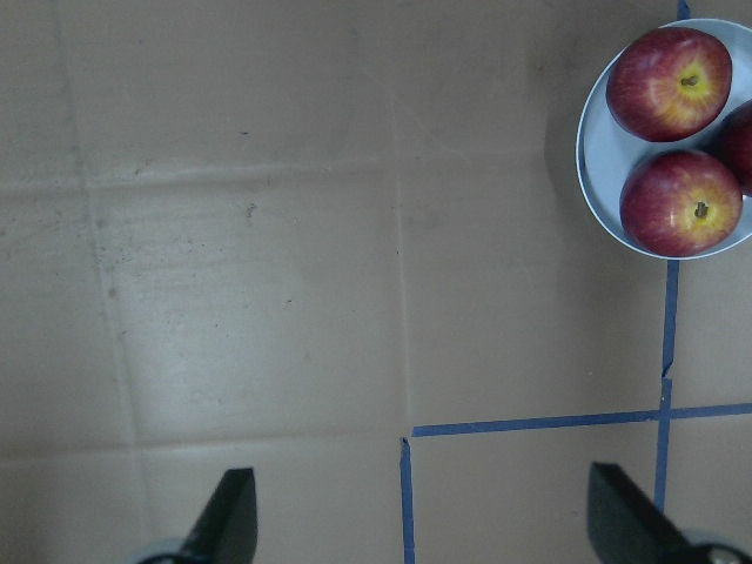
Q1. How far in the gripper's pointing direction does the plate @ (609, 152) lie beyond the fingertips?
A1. Around 29.0cm to go.

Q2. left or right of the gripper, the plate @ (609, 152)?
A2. For the plate @ (609, 152), it's right.

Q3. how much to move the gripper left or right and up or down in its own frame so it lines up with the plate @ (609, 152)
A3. You'd move 17.3cm to the right and 13.7cm up.

